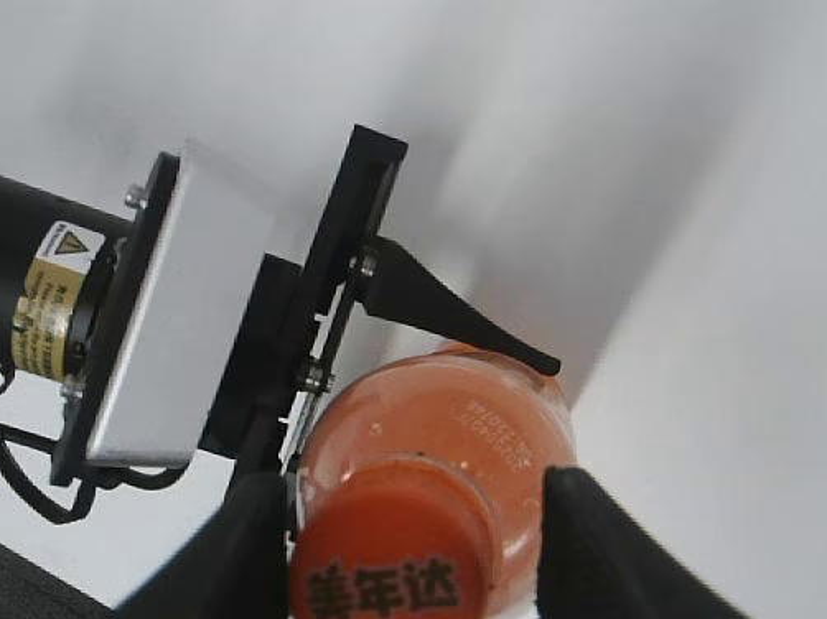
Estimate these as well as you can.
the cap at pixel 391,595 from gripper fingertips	1.1 centimetres
